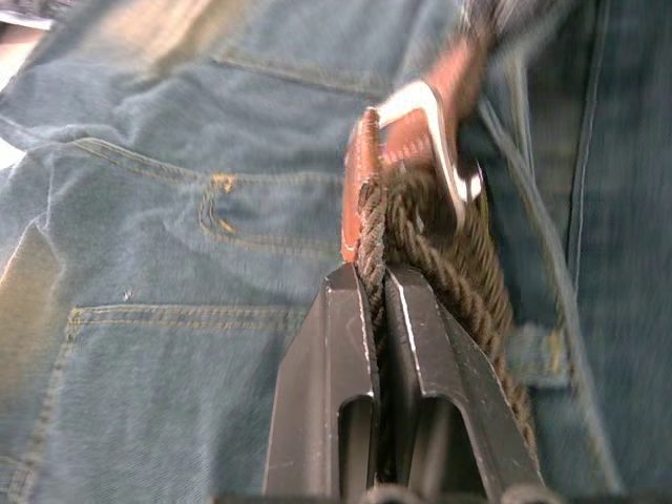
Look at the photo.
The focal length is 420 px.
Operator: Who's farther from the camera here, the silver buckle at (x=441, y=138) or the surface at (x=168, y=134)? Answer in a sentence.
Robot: Between the silver buckle at (x=441, y=138) and the surface at (x=168, y=134), the more distant from the lens is the surface at (x=168, y=134).
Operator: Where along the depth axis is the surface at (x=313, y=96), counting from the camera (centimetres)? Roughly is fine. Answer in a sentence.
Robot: Relative to the camera, the surface at (x=313, y=96) sits at a depth of 23 cm.
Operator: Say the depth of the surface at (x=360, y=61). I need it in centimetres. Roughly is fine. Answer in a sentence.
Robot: From the look of it, the surface at (x=360, y=61) is 23 cm from the camera.
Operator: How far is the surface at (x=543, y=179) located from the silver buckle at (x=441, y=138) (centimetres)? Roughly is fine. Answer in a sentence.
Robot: Measured in 3D, the distance from the surface at (x=543, y=179) to the silver buckle at (x=441, y=138) is 6 cm.
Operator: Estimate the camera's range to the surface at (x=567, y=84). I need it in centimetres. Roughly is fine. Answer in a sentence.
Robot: The surface at (x=567, y=84) sits 17 cm from the camera.
